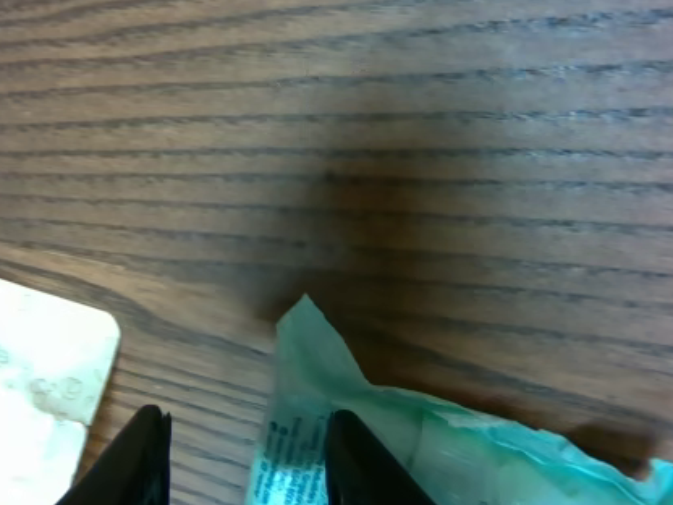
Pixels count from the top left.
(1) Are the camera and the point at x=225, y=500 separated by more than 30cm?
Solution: nope
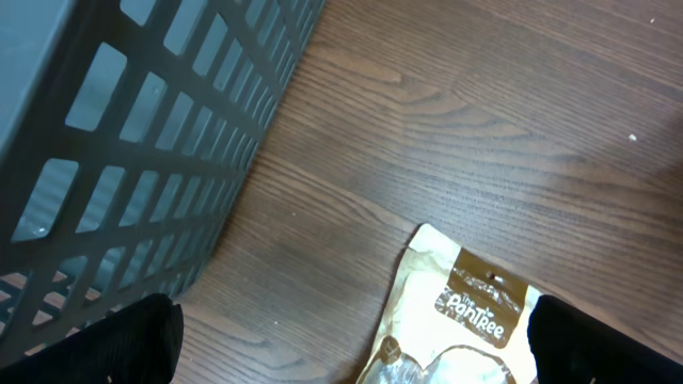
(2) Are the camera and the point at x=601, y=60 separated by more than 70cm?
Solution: nope
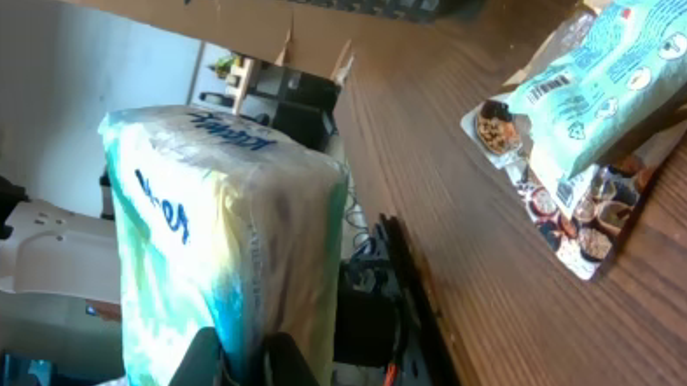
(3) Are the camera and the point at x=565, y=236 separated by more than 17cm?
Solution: yep
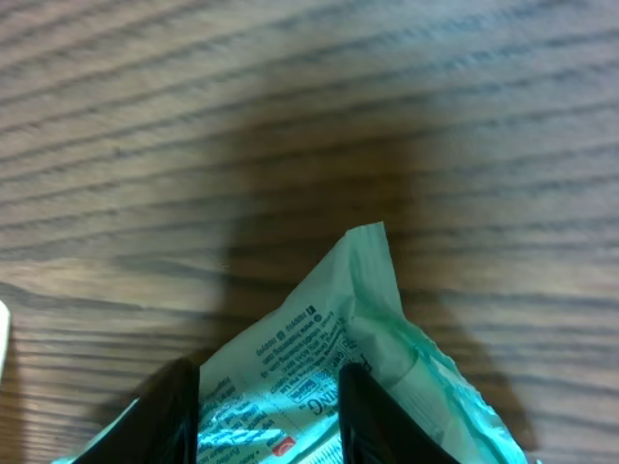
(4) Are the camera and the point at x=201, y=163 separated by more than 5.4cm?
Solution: yep
